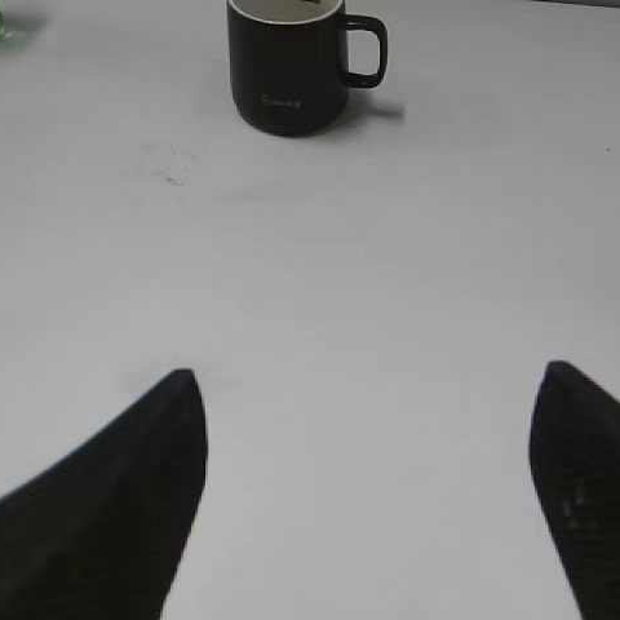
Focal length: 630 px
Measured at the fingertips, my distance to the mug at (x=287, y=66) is 14in.
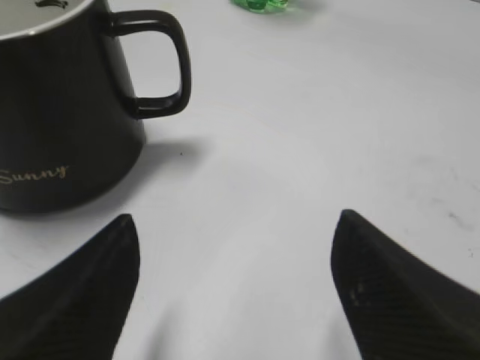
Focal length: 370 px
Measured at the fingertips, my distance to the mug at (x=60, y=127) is 3in.
